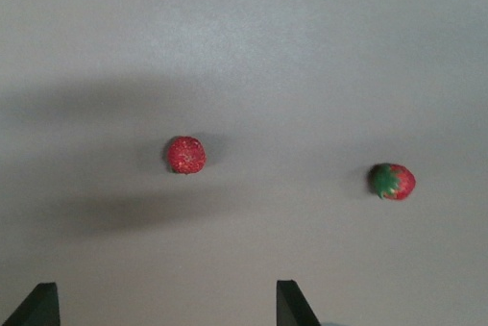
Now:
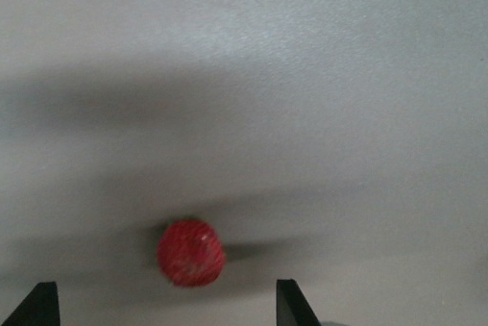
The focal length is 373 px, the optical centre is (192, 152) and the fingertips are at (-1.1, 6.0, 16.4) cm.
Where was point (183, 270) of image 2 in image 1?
[184, 160]
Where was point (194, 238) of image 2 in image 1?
[190, 143]
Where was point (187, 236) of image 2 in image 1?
[187, 142]
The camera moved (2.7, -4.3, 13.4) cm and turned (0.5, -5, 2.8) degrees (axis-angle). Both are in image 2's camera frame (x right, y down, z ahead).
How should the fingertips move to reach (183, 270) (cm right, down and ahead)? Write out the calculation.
Same point in image 1: (184, 160)
Lens distortion: small
Corrected for the turn = (184, 160) rotated by (-0.5, 5, -2.8) degrees = (217, 163)
Disparity in y = 163 - 270 = -107 px
Pixels from centre = 163 - 152 = 11 px
Depth = (focal length * move down - pixels from centre * move ahead) / disparity = (373 * (-4.3) - 11 * 13.4) / (-107) = (-1603.9 - 147.4) / (-107) = -1751.3 / (-107) = 16.4 cm
Right of the camera = (x - centre x) * depth / focal length = (183 - 192) * 16.4 / 373 = -0.4 cm
Down from the camera = (y - centre y) * depth / focal length = (270 - 152) * 16.4 / 373 = 5.2 cm
From the fingertips = (right, down, depth) - fingertips = (-0.4, 5.2, 16.4) - (-1.1, 6.0, 16.4) = (0.7, -0.8, 0.0) cm
Is that point where the fingertips would close? yes
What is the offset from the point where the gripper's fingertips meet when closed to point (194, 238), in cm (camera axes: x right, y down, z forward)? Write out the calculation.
Same point in image 1: (190, 143)
Lens distortion: small
Corrected for the turn = (190, 143) rotated by (-0.5, 5, -2.8) degrees = (222, 146)
Disparity in y = 146 - 238 = -92 px
Pixels from centre = 146 - 152 = -6 px
Depth = (focal length * move down - pixels from centre * move ahead) / disparity = (373 * (-4.3) - (-6) * 13.4) / (-92) = (-1603.9 - (-80.4)) / (-92) = -1523.5 / (-92) = 16.6 cm
Right of the camera = (x - centre x) * depth / focal length = (194 - 192) * 16.6 / 373 = 0.1 cm
Down from the camera = (y - centre y) * depth / focal length = (238 - 152) * 16.6 / 373 = 3.8 cm
From the fingertips = (right, down, depth) - fingertips = (0.1, 3.8, 16.6) - (-1.1, 6.0, 16.4) = (1.2, -2.2, 0.2) cm
Is that point where the fingertips would close? no
